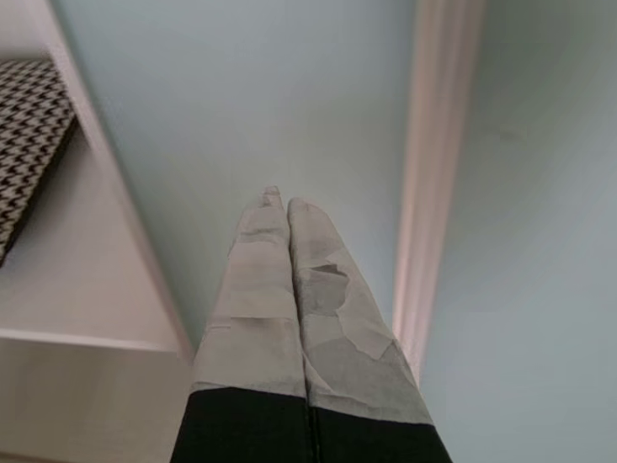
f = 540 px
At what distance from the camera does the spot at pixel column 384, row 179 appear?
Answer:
It's roughly 283 mm from the lens.
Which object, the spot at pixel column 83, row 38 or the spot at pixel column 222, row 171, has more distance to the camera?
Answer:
Probably the spot at pixel column 222, row 171.
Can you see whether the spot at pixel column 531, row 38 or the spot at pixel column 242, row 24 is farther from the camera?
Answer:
Farther: the spot at pixel column 242, row 24
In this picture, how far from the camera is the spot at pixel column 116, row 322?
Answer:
Somewhere near 578 mm.
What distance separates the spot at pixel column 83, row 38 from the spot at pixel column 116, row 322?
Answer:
roughly 403 mm
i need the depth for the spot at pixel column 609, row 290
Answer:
Somewhere near 294 mm.
